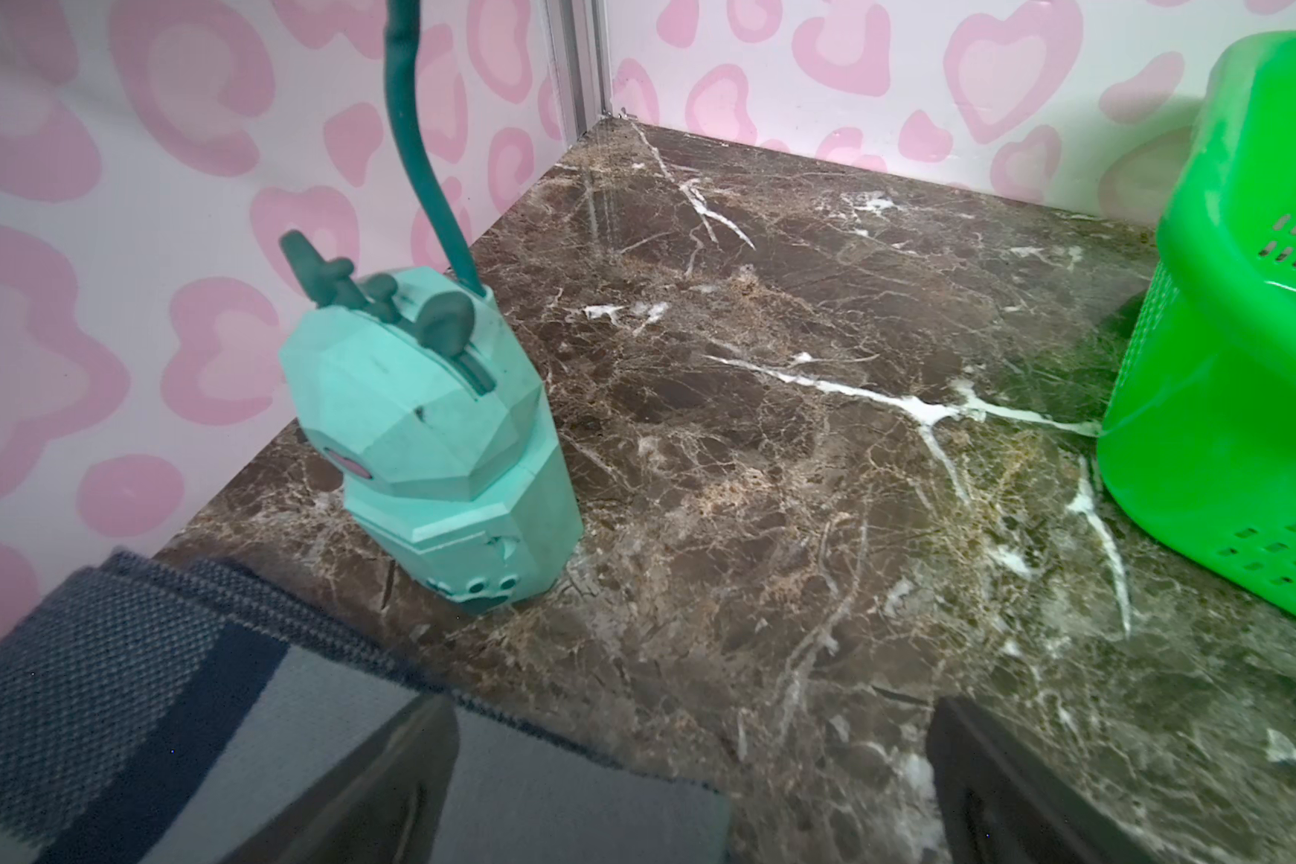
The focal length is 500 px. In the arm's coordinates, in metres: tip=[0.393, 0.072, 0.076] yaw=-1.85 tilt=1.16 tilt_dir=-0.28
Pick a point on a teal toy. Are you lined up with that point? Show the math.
Teal toy: pixel (416, 388)
Where the gripper would land if lowered vertically: (690, 774)
Gap right in the picture: about -0.060 m
Gap up in the picture: about 0.054 m
Picture right, in the arm's axes = (cos(yaw), sin(yaw)) = (cos(-1.85), sin(-1.85)) = (-0.276, -0.961)
Picture up, in the arm's axes = (-sin(yaw), cos(yaw)) = (0.961, -0.276)
Move = gap right * picture right + gap up * picture up = -0.060 * (-0.276, -0.961) + 0.054 * (0.961, -0.276) = (0.068, 0.043) m
New position = tip + move = (0.393, 0.072) + (0.068, 0.043) = (0.461, 0.115) m
Distance to move = sqrt(0.068^2 + 0.043^2) = 0.080 m
Lined up (within 0.02 m)? 0.080 >= 0.02, so no
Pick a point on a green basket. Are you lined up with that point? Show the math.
Green basket: pixel (1259, 446)
Where the gripper would land if lowered vertically: (690, 774)
Gap right in the picture: about 0.159 m
Gap up in the picture: about 0.065 m
Picture right, in the arm's axes = (cos(yaw), sin(yaw)) = (cos(-1.85), sin(-1.85)) = (-0.276, -0.961)
Picture up, in the arm's axes = (-sin(yaw), cos(yaw)) = (0.961, -0.276)
Move = gap right * picture right + gap up * picture up = 0.159 * (-0.276, -0.961) + 0.065 * (0.961, -0.276) = (0.019, -0.171) m
New position = tip + move = (0.393, 0.072) + (0.019, -0.171) = (0.412, -0.099) m
Distance to move = sqrt(0.019^2 + (-0.171)^2) = 0.172 m
Lined up (within 0.02 m)? 0.172 >= 0.02, so no
